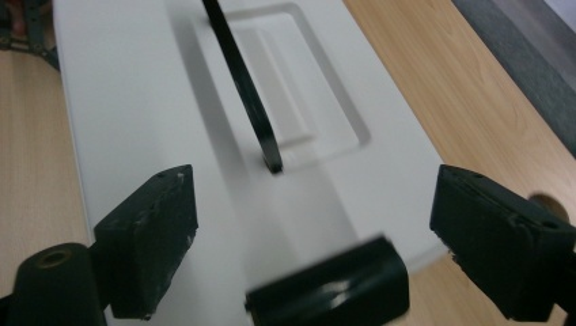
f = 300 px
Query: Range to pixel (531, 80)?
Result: Somewhere near 136.7 cm.
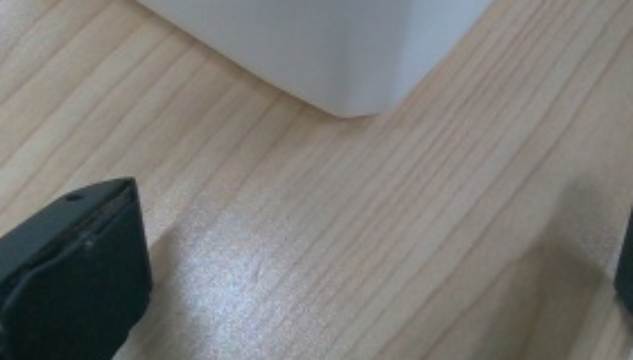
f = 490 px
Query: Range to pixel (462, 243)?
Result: Somewhere near 9.9 cm.
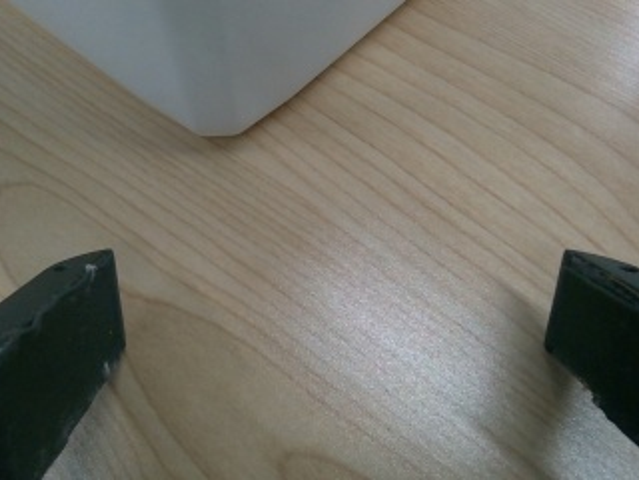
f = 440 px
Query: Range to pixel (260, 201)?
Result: Somewhere near 11.4 cm.
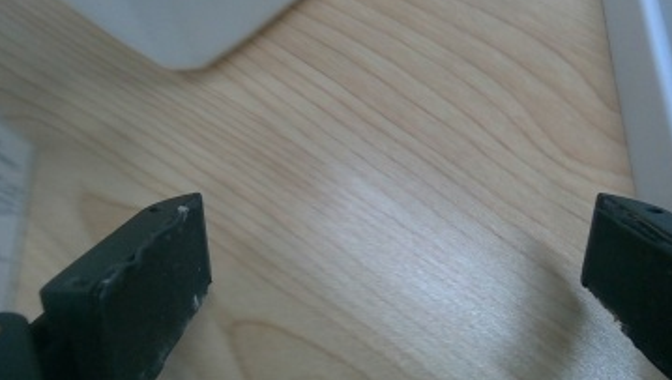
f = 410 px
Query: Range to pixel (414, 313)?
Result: Somewhere near 10.0 cm.
